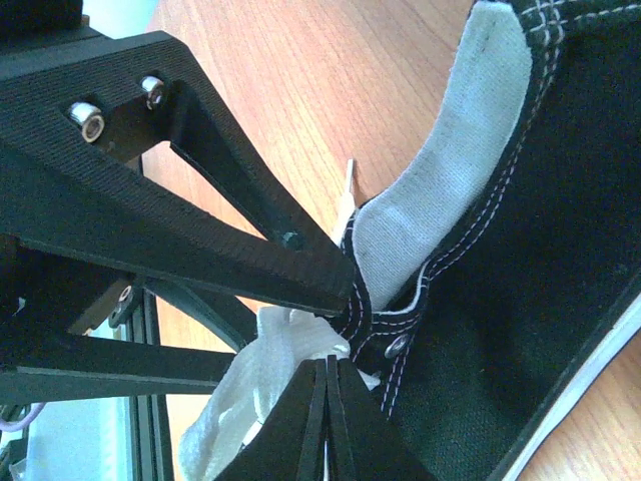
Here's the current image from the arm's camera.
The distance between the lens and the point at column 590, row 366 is 9.7 centimetres.
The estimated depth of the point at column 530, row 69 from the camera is 7.6 centimetres.
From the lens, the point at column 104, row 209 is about 6.5 centimetres away.
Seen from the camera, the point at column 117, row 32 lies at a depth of 55.6 centimetres.
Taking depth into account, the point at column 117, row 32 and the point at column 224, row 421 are 63.7 centimetres apart.
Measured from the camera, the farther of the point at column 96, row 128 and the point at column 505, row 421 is the point at column 505, row 421.
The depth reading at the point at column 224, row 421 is 8.7 centimetres.
